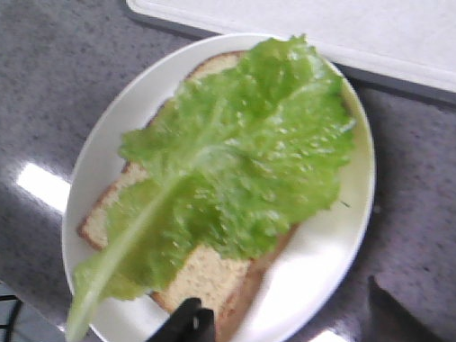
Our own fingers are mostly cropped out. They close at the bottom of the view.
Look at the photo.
In this image, the depth of the bread is roughly 209 mm.
The straight-line distance between the gripper tips and the plate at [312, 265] is 97 mm.
